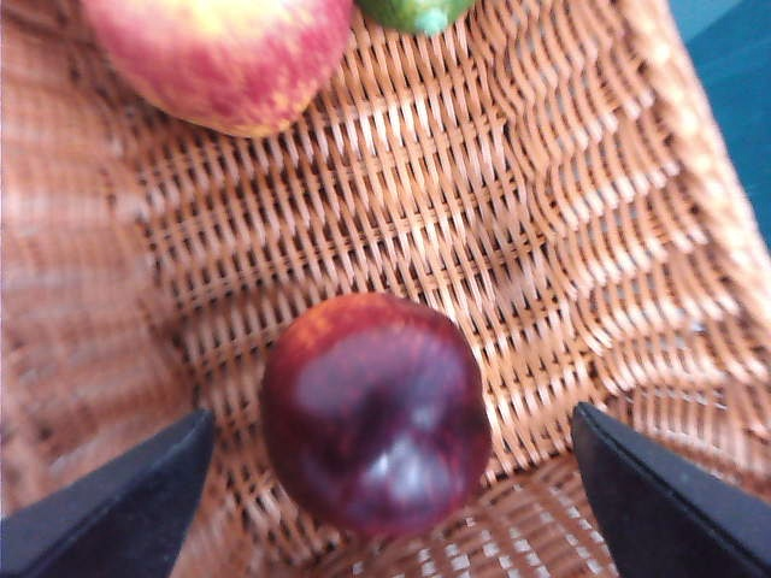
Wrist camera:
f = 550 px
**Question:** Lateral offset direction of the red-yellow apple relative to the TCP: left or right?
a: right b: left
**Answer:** b

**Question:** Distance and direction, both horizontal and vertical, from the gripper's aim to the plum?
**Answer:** 0.2 inches left, 0.0 inches up

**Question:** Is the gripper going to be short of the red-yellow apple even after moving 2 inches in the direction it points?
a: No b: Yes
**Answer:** a

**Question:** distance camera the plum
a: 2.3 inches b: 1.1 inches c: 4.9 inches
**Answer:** c

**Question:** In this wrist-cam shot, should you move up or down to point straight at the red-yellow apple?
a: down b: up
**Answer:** b

